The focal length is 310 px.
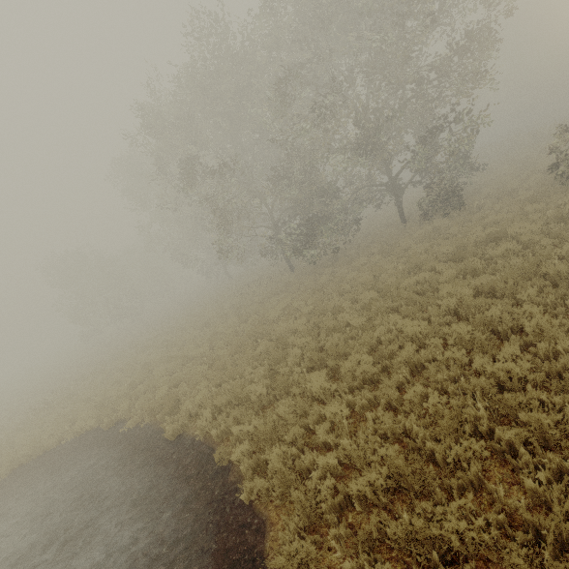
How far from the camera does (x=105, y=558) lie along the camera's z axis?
594 centimetres

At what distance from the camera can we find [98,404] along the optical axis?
13.8m

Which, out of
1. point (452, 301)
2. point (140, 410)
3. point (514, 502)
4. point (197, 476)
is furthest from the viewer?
point (140, 410)

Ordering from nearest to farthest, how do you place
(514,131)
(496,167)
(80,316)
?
1. (496,167)
2. (80,316)
3. (514,131)

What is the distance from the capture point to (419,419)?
574 cm

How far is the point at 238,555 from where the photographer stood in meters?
4.78

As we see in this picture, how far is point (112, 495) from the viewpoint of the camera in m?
7.78

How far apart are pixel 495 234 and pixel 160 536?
14063 millimetres

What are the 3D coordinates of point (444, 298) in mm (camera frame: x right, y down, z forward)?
(4389, 398, 8633)

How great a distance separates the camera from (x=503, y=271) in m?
9.34

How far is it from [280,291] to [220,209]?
253 inches

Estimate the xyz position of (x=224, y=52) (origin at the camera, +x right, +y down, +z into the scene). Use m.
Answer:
(-3.65, -14.11, 19.12)

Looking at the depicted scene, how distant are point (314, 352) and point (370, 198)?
16470 millimetres

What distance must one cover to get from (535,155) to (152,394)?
30.7 m

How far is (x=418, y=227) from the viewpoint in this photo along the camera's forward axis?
1908 cm

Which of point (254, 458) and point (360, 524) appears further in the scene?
point (254, 458)

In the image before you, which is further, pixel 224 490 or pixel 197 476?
pixel 197 476

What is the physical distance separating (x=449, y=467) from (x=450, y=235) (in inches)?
517

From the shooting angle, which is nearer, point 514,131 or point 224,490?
point 224,490

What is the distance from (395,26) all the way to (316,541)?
18345 millimetres

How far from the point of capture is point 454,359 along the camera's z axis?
697cm

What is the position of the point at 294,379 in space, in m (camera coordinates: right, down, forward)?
(0.28, 2.69, 8.67)
